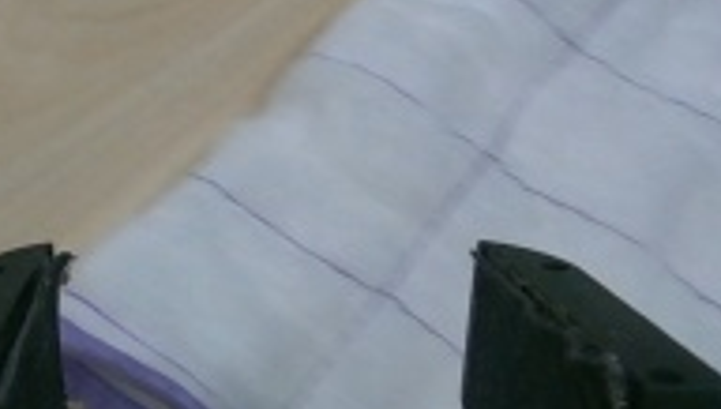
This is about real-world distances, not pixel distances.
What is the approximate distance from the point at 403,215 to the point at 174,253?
0.050 meters

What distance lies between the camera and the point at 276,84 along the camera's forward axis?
194mm

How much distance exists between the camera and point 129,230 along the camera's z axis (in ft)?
0.531

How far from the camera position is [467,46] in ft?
0.697

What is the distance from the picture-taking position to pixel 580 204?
19.1 centimetres

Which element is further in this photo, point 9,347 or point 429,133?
point 429,133

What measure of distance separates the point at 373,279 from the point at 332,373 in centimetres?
2.3

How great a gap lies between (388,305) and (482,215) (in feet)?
0.106

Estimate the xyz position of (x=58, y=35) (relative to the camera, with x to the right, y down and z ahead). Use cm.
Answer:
(-7.3, -4.1, 18.9)

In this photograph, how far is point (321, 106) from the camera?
0.629ft

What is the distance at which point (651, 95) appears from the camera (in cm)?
21.5

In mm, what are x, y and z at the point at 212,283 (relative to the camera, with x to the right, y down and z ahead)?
(-30, 16, 160)

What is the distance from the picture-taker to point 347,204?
0.584 feet

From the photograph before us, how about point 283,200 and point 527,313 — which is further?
point 283,200

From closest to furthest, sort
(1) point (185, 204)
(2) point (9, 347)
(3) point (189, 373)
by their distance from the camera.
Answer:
1. (2) point (9, 347)
2. (3) point (189, 373)
3. (1) point (185, 204)

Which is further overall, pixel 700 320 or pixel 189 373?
pixel 700 320

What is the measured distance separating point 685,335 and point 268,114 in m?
0.098

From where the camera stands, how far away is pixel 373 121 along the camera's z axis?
19.2 centimetres

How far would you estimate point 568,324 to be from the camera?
86 mm

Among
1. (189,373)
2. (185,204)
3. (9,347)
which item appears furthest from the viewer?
(185,204)

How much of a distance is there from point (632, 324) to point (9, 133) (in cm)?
13.6

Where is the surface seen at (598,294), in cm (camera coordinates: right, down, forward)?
(2.5, 1.0, 9.2)
